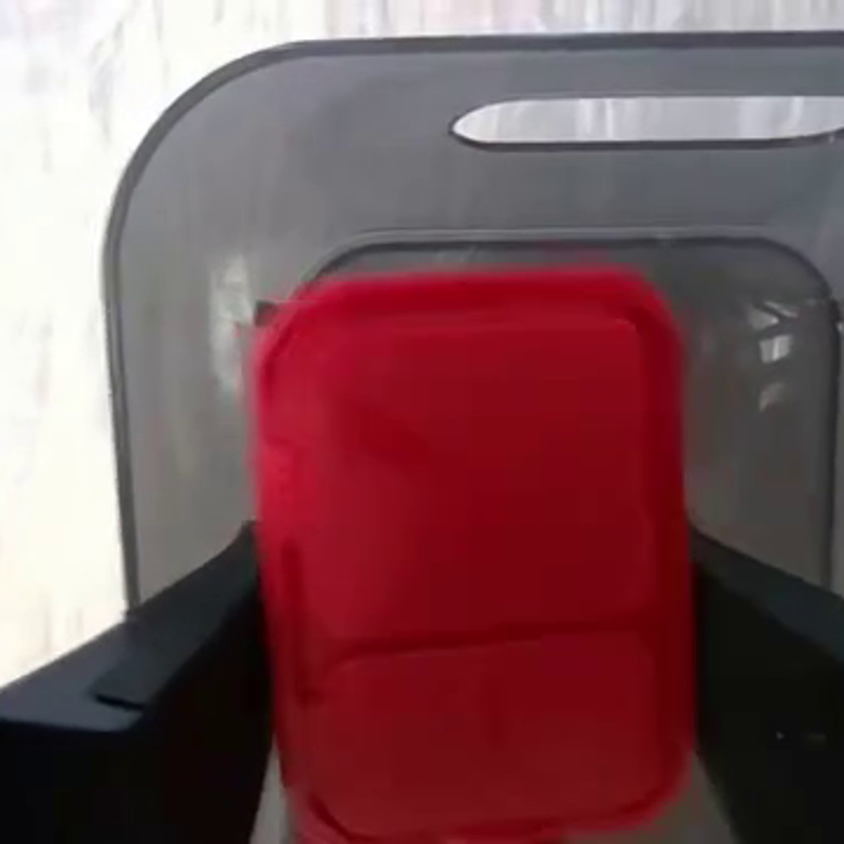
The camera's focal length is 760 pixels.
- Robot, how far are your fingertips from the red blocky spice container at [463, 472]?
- 3.0 centimeters
